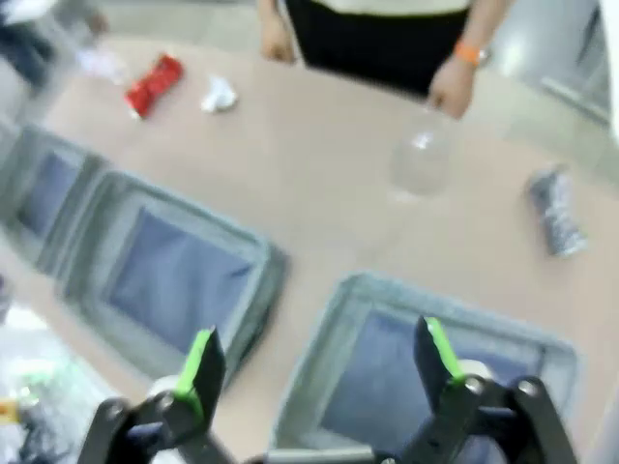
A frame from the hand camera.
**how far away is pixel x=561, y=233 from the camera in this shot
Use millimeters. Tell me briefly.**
In camera coordinates, pixel x=561, y=233 has a depth of 350 millimeters.

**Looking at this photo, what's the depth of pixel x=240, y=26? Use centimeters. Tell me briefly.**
The camera sees pixel x=240, y=26 at a depth of 191.0 centimeters.

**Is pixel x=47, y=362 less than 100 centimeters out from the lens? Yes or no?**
yes

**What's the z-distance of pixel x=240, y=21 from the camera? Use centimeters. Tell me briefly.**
From the viewpoint of this photo, pixel x=240, y=21 is 192.4 centimeters away.

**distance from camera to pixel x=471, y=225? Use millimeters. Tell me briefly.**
The range from the camera to pixel x=471, y=225 is 417 millimeters.

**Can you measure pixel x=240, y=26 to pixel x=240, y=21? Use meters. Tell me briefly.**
The distance from pixel x=240, y=26 to pixel x=240, y=21 is 0.053 meters.

